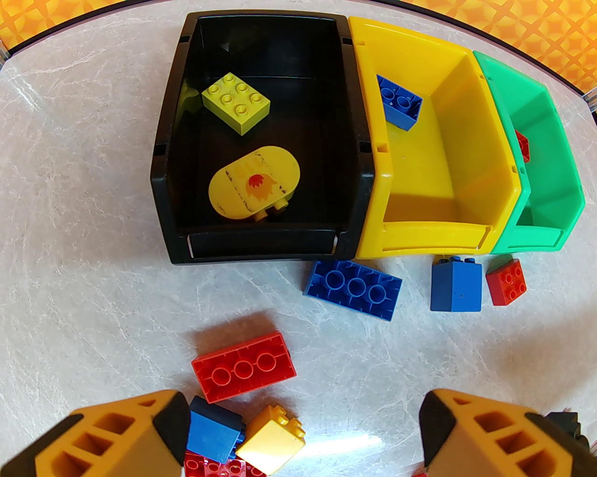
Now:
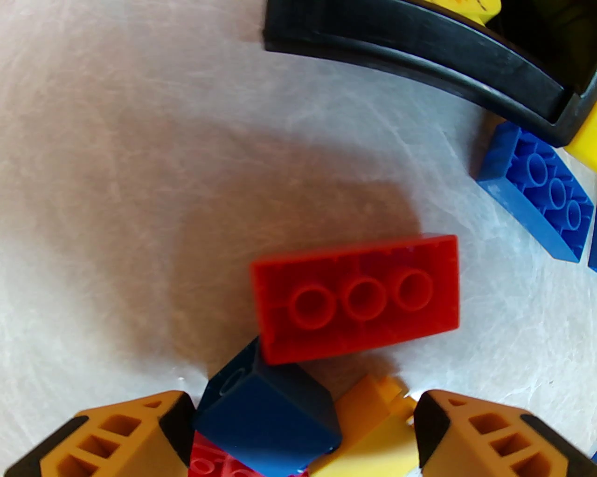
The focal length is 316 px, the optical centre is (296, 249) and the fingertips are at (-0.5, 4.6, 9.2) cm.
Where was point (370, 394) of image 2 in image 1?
[265, 414]
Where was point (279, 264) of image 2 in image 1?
[203, 360]
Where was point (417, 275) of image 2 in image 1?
[265, 355]
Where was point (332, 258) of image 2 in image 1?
[224, 354]
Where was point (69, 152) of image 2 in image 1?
[90, 312]
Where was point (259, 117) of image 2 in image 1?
[183, 289]
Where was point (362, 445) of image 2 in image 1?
[260, 437]
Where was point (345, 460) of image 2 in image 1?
[255, 446]
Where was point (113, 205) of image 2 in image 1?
[123, 340]
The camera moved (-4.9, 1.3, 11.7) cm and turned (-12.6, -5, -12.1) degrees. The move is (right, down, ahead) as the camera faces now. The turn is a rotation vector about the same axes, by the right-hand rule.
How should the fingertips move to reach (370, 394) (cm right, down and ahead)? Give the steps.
Same point in image 1: (265, 414)
Lens distortion: too large to triangulate
Estimated depth ≈ 10.2 cm
Right of the camera ≈ 2.7 cm
Down from the camera ≈ 5.2 cm
Offset = (right, down, depth) - fingertips = (2.7, 5.2, 10.2) - (-0.5, 4.6, 9.2) = (3.2, 0.6, 1.0) cm
Between the fingers? maybe
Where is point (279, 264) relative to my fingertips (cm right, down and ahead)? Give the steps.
Same point in image 1: (203, 360)
Lens distortion: too large to triangulate
Estimated depth ≈ 9.0 cm
Right of the camera = (x - centre x) * depth / focal length = (279 - 296) * 9.0 / 316 = -0.5 cm
Down from the camera = (y - centre y) * depth / focal length = (264 - 249) * 9.0 / 316 = 0.4 cm
Offset = (right, down, depth) - fingertips = (-0.5, 0.4, 9.0) - (-0.5, 4.6, 9.2) = (0.0, -4.2, -0.2) cm
Between the fingers? no
